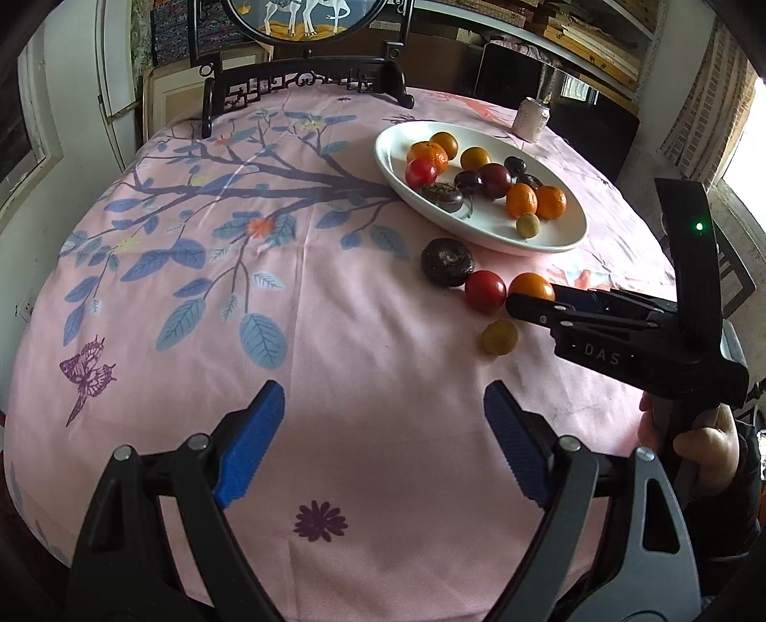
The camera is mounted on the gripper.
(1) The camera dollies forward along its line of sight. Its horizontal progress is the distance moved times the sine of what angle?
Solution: 35°
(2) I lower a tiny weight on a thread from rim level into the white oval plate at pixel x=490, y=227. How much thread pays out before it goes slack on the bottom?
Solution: 2.9 cm
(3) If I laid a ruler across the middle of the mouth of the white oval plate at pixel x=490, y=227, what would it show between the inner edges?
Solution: 24.5 cm
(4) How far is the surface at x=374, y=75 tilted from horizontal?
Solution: 83°
